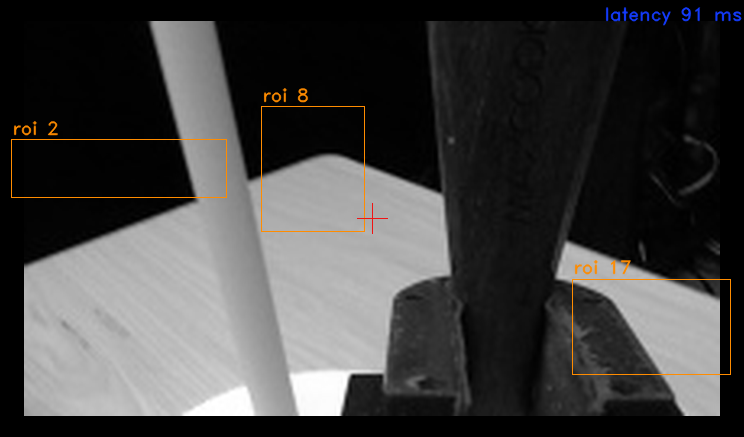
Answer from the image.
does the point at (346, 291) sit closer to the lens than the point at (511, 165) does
no

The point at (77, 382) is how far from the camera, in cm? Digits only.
47.0

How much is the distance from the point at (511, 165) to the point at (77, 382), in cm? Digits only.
45.6

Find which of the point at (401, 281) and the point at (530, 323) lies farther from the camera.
point at (401, 281)

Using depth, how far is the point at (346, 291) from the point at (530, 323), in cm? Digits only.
44.7

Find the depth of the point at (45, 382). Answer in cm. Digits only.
47.4

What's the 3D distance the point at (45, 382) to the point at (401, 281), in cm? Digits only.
25.4

